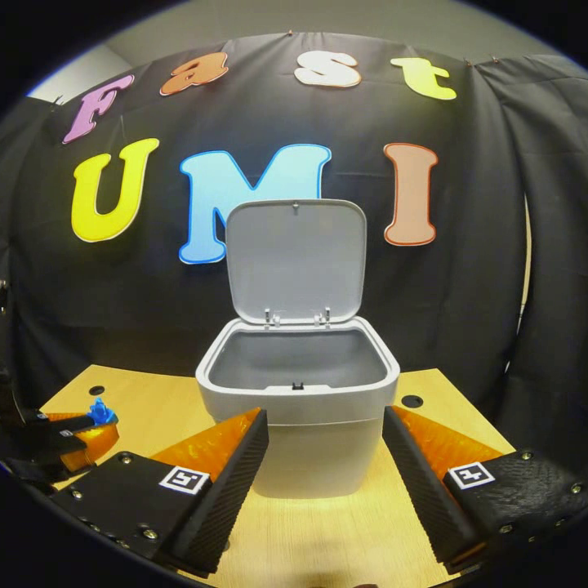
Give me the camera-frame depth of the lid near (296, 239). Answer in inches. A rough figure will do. I'd estimate 13 in.
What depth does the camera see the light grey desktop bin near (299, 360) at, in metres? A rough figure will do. Roughly 0.41 m from the viewpoint.
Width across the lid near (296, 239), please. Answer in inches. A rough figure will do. I'd estimate 8 in.
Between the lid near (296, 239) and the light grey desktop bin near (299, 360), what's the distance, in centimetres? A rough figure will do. 22 cm or so.
